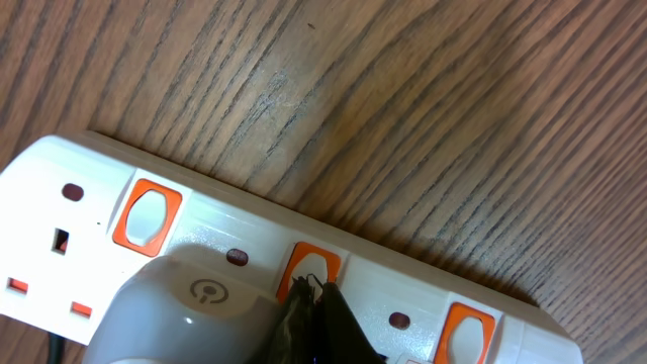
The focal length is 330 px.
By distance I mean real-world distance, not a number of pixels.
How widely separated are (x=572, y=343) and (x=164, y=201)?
0.457ft

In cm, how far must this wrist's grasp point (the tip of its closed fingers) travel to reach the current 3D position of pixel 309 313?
2.1

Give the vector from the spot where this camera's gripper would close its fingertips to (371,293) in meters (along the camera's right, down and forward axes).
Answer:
(0.016, 0.001, 0.008)

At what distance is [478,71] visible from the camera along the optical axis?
0.11 metres

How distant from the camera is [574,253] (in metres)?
0.12

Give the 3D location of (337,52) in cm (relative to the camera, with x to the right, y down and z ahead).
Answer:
(0.6, -4.3, 11.1)

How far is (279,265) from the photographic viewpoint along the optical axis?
0.336 feet

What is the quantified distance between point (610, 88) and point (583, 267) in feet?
0.21

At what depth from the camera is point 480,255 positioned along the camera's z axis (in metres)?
0.12

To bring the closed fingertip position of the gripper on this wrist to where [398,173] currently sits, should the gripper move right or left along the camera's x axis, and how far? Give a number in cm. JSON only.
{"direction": "right", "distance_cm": 2.8}

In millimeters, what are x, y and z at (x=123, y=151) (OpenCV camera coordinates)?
(-67, -10, 110)

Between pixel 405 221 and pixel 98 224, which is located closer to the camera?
pixel 98 224

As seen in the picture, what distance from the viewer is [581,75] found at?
108mm

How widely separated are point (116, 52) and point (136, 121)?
0.03 meters

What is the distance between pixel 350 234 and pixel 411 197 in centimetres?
2.6

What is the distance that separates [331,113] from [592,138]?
9.1 centimetres

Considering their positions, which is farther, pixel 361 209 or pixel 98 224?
pixel 361 209

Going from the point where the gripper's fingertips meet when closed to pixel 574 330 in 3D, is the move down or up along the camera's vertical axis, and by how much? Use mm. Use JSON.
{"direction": "down", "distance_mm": 24}

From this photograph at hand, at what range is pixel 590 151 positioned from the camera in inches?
4.43

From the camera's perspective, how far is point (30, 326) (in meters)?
0.14

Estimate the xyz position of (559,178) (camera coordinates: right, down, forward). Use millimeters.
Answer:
(85, -1, 115)

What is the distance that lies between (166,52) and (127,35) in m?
0.01

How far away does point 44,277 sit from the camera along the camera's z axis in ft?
0.35

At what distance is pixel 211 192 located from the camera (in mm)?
106
